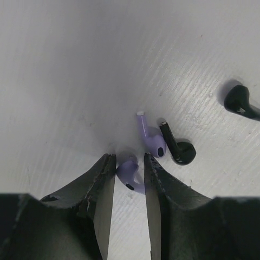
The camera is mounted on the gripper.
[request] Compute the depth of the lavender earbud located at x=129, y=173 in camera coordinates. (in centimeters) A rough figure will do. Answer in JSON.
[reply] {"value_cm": 15}
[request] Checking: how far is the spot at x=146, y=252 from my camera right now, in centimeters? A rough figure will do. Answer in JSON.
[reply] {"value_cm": 19}
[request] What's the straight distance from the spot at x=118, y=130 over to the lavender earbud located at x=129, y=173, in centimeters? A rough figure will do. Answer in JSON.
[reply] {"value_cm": 3}
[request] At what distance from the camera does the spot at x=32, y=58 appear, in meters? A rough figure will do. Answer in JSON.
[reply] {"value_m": 0.12}
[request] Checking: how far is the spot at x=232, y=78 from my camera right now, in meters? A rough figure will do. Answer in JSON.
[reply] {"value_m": 0.12}
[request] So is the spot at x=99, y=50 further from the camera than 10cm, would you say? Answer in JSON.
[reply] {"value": true}
